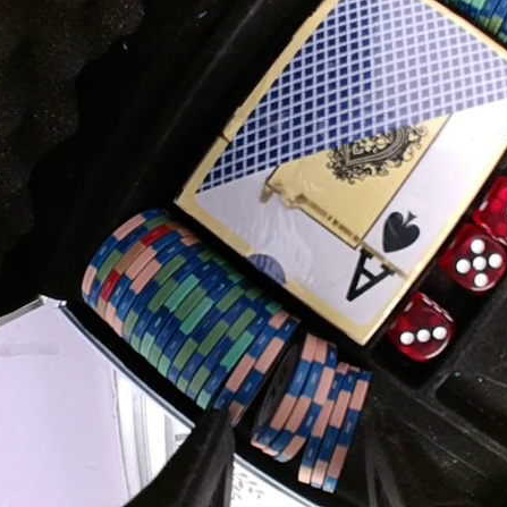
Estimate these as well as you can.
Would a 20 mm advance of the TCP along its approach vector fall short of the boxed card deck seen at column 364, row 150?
yes

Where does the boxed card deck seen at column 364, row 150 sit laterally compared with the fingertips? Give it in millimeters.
right 16 mm

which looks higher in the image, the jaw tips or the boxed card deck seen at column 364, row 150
the boxed card deck seen at column 364, row 150

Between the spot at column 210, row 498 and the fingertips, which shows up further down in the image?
the spot at column 210, row 498

